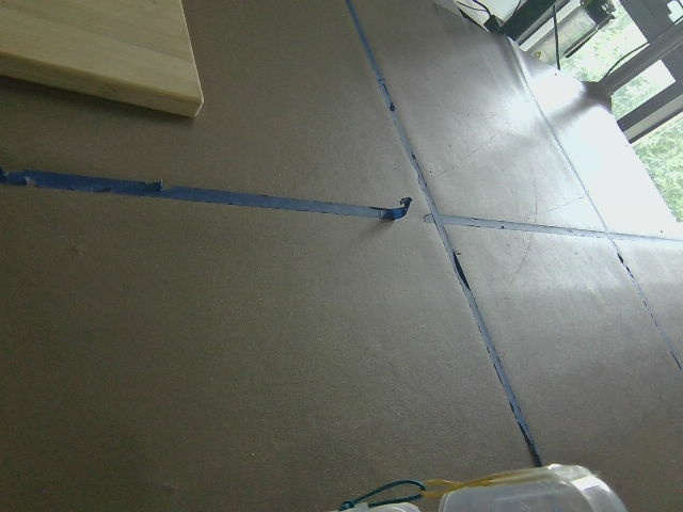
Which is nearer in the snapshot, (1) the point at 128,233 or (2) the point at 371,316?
(1) the point at 128,233

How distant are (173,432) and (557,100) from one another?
91.0 centimetres

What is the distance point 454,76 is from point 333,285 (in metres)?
0.443

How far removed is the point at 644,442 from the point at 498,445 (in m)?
0.242

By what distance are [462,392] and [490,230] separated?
0.207m

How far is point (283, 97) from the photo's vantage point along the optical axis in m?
0.421

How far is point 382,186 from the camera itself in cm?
44.8

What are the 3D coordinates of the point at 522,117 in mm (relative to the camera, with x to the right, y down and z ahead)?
(275, -215, 757)

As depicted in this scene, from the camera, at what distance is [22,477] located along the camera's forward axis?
20.0 centimetres

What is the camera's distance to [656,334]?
2.206ft

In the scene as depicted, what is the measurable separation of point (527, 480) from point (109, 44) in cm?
34.0

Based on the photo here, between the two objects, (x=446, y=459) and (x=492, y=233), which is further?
(x=492, y=233)

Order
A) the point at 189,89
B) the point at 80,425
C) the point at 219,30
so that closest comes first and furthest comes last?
the point at 80,425 < the point at 189,89 < the point at 219,30

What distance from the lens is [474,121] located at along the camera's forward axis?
0.640 meters

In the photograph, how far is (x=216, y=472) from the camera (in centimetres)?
24.6

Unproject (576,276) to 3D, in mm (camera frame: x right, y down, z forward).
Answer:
(286, 22, 604)

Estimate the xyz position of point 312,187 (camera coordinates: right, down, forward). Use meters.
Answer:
(-0.023, -0.056, 0.389)

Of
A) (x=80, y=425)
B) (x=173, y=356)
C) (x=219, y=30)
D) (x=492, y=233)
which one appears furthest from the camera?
(x=492, y=233)

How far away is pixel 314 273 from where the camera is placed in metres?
0.348

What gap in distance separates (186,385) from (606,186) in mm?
820

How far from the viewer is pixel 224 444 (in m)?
0.255

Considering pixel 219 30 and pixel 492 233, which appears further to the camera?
pixel 492 233

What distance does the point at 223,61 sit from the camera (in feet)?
1.299
